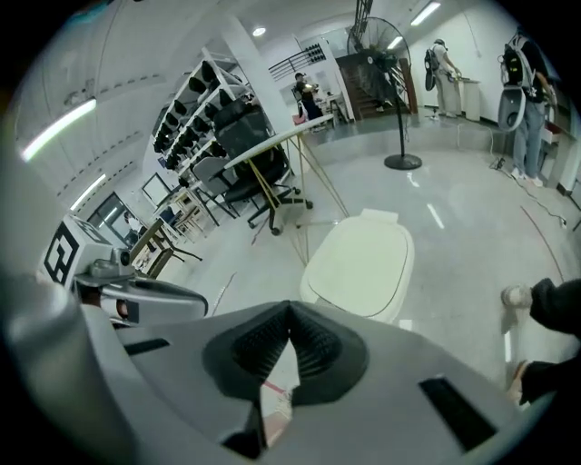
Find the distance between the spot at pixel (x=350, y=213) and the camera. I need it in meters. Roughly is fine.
approx. 0.97 meters

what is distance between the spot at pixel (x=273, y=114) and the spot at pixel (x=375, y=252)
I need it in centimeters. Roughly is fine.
approx. 196 centimeters

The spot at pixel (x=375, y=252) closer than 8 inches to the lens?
no

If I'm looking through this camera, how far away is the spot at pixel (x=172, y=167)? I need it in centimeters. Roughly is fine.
approx. 185 centimeters

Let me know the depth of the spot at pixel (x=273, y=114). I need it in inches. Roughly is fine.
approx. 55 inches

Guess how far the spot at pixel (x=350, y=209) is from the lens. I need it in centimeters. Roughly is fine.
approx. 100 centimeters

